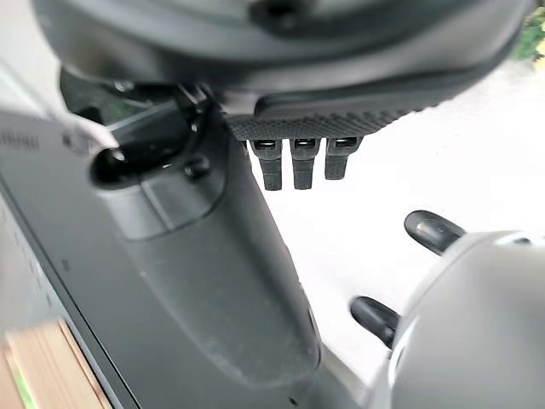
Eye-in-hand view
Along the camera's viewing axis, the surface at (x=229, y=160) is 6cm out.
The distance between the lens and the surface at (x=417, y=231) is 52cm.
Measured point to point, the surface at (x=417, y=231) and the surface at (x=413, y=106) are 52cm apart.
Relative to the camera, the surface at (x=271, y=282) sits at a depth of 7cm.
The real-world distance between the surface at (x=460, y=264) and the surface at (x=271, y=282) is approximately 15cm.
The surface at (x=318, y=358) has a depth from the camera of 10cm.
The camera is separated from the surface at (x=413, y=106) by 7cm.
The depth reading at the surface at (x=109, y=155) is 6cm.
